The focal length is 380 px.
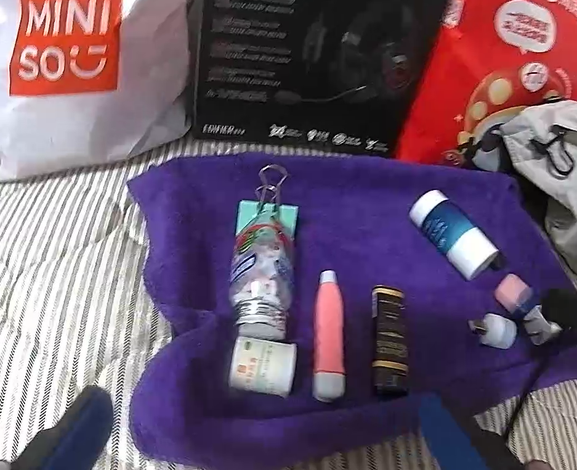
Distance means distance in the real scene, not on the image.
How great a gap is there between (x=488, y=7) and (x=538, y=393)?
32.4 centimetres

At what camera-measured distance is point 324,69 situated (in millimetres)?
320

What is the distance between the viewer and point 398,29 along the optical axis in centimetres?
29.3

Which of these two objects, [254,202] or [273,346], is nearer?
[273,346]

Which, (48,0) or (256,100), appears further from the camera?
(256,100)

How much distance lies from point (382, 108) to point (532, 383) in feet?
0.914

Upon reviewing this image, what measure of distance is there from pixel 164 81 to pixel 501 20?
30.5cm

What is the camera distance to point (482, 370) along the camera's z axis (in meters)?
0.228

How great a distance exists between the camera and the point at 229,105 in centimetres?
33.7

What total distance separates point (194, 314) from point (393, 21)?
289 millimetres

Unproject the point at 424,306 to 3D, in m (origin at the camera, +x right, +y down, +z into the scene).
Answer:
(0.100, 0.050, 0.261)

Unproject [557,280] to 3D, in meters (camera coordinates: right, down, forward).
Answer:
(0.247, 0.033, 0.281)

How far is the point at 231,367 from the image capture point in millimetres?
187

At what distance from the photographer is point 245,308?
0.661ft

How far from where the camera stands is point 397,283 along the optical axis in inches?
10.67

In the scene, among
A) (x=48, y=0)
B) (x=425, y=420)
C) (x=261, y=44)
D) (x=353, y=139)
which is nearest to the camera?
(x=425, y=420)

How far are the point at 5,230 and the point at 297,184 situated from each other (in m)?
0.248

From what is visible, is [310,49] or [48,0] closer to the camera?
[48,0]

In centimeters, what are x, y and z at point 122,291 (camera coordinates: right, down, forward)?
(-11.0, 3.6, 23.2)

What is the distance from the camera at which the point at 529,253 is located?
314mm

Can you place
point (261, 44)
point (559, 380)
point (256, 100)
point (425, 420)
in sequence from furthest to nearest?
1. point (256, 100)
2. point (261, 44)
3. point (559, 380)
4. point (425, 420)

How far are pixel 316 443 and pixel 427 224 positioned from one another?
0.201 m

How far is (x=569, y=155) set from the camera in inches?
10.98
